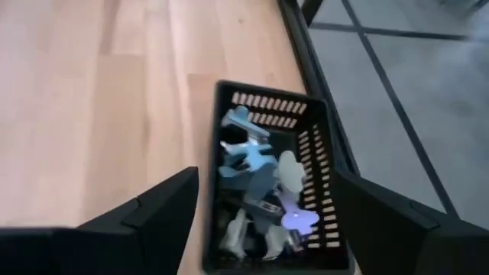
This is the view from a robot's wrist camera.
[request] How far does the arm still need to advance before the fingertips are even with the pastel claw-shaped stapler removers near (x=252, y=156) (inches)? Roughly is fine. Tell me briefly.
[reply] Around 4 inches forward.
